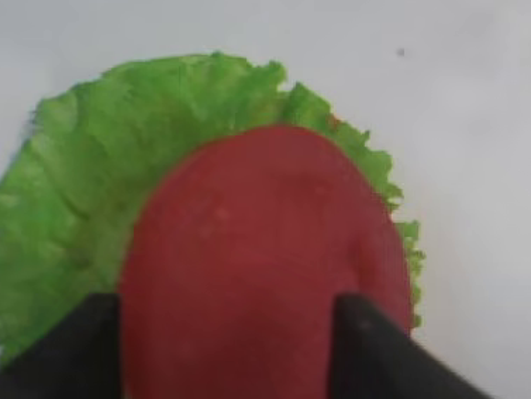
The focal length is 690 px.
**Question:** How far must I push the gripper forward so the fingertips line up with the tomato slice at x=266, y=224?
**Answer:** 0.015m.

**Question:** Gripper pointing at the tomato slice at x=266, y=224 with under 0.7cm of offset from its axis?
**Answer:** No

